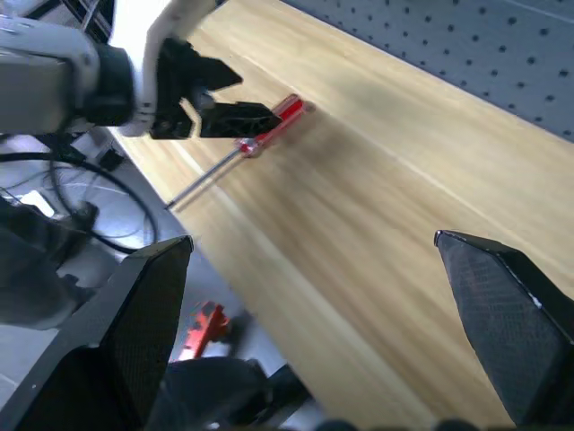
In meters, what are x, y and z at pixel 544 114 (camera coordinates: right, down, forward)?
(0.210, -0.080, 0.278)

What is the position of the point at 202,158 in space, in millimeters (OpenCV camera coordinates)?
(-86, -61, 380)

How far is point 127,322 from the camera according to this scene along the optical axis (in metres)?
0.066

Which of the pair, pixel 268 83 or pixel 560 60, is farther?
pixel 268 83

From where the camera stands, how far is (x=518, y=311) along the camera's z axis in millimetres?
69

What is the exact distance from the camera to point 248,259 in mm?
313

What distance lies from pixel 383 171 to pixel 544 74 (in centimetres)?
13.5

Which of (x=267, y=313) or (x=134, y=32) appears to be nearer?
(x=134, y=32)

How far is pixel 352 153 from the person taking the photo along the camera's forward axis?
0.331 m

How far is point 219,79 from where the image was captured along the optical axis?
278 millimetres

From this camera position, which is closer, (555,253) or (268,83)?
(555,253)

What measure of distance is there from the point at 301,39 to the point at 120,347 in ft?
1.422

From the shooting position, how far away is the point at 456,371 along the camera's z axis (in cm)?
23.7

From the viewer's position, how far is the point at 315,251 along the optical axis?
0.298 meters

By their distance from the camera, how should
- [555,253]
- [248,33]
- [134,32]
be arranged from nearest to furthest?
[134,32], [555,253], [248,33]

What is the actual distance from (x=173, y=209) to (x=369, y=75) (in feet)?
0.808

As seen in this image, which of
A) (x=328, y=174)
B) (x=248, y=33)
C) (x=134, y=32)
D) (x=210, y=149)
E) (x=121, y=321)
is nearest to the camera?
(x=121, y=321)

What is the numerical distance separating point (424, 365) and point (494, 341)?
19.2cm

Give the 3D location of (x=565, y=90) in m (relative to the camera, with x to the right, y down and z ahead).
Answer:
(0.206, -0.091, 0.253)

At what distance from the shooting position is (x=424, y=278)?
10.50 inches

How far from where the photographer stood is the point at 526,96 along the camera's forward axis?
0.917 feet

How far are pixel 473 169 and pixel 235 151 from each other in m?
0.224

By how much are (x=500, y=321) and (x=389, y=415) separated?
20.0 cm
